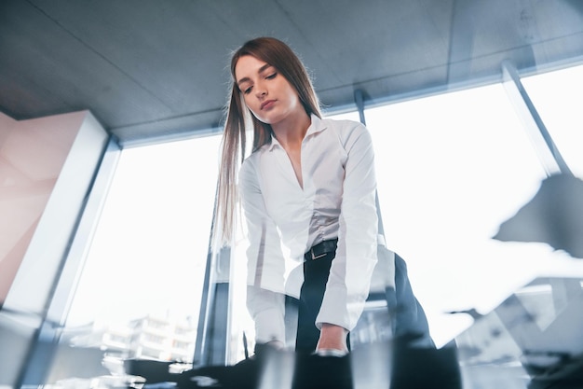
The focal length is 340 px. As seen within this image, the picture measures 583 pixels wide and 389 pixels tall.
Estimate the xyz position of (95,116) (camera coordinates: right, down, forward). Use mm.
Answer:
(-783, -313, 1339)

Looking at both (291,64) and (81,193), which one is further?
(81,193)

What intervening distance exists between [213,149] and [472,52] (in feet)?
2.97

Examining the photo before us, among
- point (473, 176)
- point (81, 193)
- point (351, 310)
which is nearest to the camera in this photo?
point (351, 310)

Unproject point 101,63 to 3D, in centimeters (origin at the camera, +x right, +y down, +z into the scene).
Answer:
(-78, -54, 138)

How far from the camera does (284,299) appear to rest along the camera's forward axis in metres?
0.72

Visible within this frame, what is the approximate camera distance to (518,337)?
2.03 ft

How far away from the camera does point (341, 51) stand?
1.23m

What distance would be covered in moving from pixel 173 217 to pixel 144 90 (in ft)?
1.93

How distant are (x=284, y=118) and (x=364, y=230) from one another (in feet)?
1.24

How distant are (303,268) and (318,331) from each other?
0.13m

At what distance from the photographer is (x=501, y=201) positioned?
814mm

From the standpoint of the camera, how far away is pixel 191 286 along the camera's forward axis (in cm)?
95

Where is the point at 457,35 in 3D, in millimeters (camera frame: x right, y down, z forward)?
(567, -540, 1143)

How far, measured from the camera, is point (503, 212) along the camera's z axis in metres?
0.81

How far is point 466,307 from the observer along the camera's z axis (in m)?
0.69

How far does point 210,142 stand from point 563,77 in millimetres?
1079

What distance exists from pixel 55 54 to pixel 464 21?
1578 millimetres

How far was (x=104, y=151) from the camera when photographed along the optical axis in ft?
4.20

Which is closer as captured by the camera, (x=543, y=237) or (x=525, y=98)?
(x=543, y=237)

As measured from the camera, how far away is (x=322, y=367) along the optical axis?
23.5 inches

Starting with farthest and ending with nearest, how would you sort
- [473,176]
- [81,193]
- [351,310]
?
[81,193]
[473,176]
[351,310]
